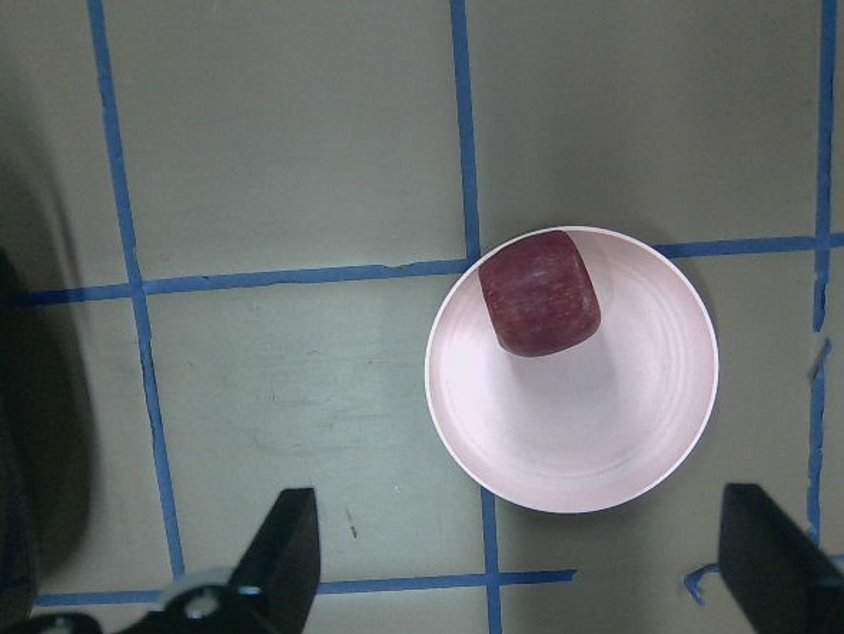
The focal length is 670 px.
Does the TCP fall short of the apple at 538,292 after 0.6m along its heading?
No.
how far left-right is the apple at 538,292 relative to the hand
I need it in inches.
Right by 0.9in.
